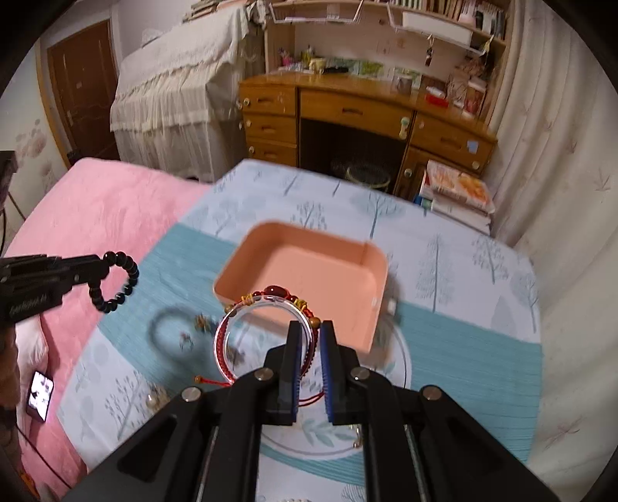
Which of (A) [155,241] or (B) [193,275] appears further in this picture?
(A) [155,241]

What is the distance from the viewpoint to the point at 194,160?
4.231ft

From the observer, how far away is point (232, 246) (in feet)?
1.123

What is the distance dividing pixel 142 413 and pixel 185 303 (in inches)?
6.50

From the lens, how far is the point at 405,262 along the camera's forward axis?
328 millimetres

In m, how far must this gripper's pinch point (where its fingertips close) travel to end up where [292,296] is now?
0.024

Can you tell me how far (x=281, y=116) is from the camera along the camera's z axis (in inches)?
37.66

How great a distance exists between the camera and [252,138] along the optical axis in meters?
1.128

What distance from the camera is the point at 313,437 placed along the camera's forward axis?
0.198 metres

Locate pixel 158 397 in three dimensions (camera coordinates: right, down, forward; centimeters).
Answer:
(-18.3, 15.8, 20.9)

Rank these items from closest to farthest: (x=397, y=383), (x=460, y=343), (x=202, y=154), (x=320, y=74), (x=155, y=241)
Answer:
(x=397, y=383)
(x=460, y=343)
(x=155, y=241)
(x=320, y=74)
(x=202, y=154)

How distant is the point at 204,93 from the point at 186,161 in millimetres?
563

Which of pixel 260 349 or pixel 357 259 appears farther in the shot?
pixel 357 259

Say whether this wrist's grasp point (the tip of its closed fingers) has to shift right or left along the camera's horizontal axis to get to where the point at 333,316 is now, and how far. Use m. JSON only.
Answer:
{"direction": "right", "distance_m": 0.026}

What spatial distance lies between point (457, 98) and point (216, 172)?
1431 mm

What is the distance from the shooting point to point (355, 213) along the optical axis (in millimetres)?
384

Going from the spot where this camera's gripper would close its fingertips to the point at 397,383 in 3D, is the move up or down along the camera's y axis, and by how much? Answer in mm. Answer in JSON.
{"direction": "down", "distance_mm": 96}

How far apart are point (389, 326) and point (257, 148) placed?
1.216m

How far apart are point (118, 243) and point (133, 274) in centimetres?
49.7

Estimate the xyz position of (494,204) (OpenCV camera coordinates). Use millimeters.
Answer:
(672, -226, 644)

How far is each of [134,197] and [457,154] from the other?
1216 millimetres

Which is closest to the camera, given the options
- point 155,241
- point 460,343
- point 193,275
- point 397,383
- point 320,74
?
point 397,383

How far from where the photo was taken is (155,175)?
696 mm

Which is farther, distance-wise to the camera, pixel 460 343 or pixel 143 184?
pixel 143 184

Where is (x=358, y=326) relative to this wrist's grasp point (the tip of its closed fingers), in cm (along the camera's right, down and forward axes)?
(5.6, 3.4, 13.9)

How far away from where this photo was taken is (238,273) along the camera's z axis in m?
0.287

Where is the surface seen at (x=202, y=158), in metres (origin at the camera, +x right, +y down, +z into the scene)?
(-0.661, -0.668, 1.243)
